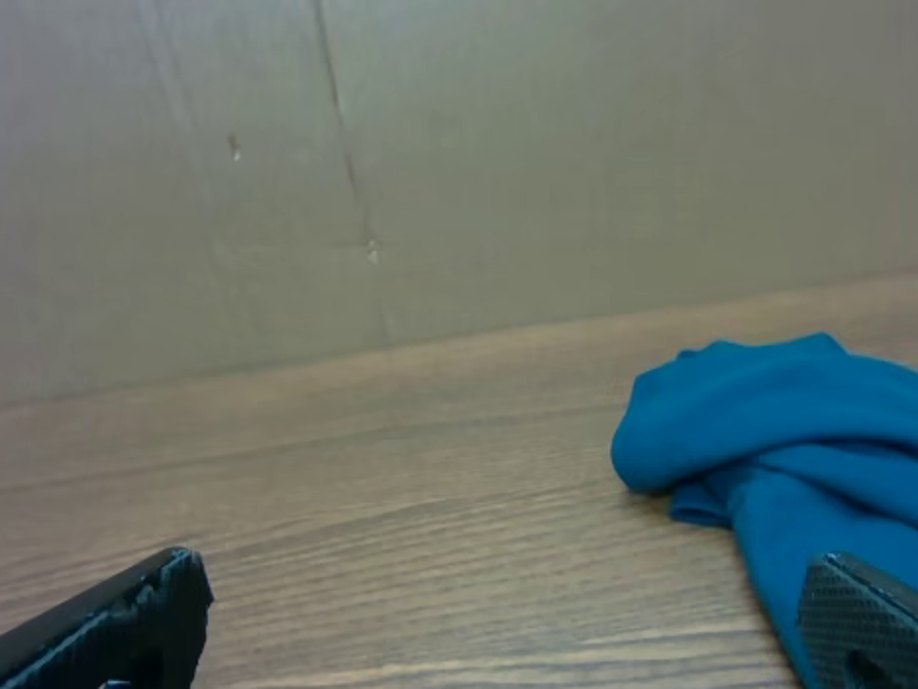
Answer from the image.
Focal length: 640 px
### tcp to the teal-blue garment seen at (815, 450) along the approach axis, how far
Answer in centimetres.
Roughly 17.9 cm

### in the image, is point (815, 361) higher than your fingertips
Yes

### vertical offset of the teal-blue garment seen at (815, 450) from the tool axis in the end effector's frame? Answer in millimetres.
94 mm down

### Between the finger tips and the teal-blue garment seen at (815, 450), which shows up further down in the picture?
The finger tips

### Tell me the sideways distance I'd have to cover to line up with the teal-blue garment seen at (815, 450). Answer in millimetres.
145 mm to the right

